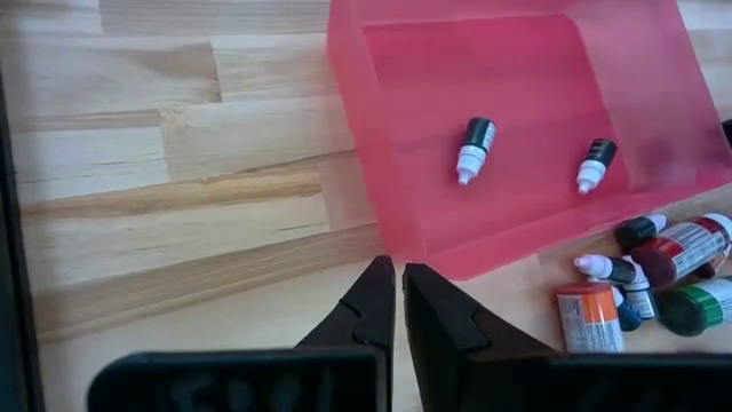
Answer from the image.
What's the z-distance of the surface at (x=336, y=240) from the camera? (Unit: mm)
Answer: It's 227 mm away.
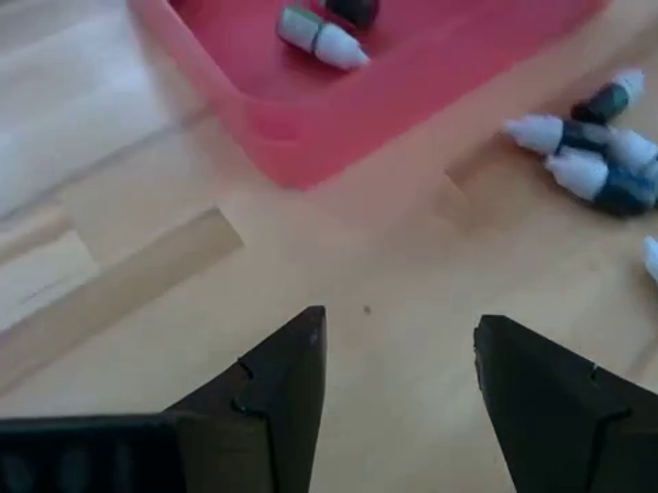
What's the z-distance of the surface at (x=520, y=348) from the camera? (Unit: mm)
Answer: It's 80 mm away.
